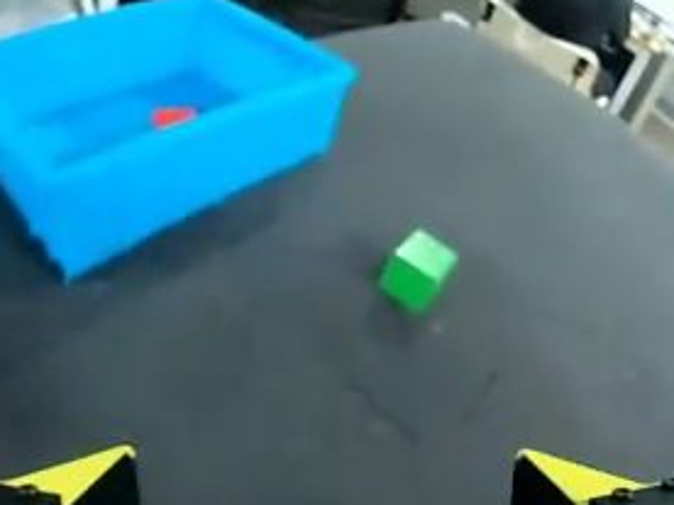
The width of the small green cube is 33 mm.
